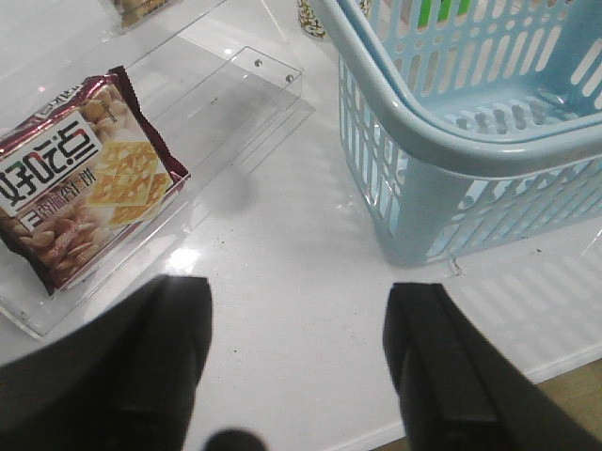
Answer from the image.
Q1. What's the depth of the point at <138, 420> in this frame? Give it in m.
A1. It's roughly 0.074m from the lens.

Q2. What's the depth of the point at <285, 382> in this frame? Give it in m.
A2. It's roughly 0.341m from the lens.

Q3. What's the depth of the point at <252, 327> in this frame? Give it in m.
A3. It's roughly 0.366m from the lens.

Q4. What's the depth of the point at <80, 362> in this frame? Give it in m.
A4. It's roughly 0.075m from the lens.

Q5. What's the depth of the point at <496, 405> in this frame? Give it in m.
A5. It's roughly 0.073m from the lens.

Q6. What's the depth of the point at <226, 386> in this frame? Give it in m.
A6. It's roughly 0.340m from the lens.

